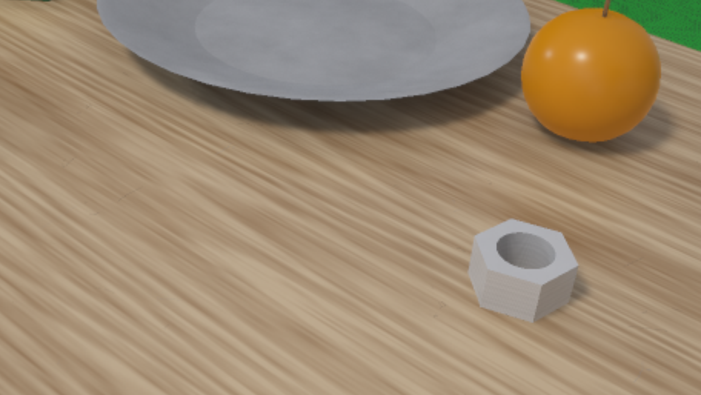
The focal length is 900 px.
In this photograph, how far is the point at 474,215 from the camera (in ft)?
1.39

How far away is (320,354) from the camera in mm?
343

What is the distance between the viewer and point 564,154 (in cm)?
47.5

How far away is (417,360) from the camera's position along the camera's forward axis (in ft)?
1.12

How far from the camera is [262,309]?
36.2cm

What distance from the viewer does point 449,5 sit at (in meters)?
0.60

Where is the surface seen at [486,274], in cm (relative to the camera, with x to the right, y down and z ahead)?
(5.5, 3.1, 36.0)

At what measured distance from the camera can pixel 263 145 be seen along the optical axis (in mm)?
464

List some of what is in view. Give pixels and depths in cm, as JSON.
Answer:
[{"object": "plate", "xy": [312, 13], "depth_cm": 59.3}, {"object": "nut", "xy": [520, 285], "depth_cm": 35.6}]

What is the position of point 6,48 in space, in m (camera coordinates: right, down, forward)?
(-0.197, -0.085, 0.534)

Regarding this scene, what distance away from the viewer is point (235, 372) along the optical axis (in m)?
0.33
